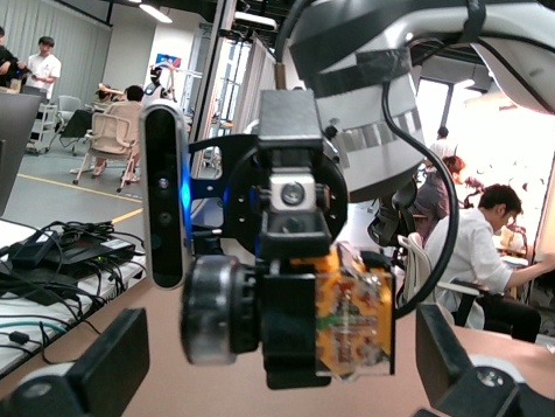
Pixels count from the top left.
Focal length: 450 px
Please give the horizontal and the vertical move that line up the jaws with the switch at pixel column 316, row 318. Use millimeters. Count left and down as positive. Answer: (-12, +10)
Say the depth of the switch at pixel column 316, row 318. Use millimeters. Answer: 182
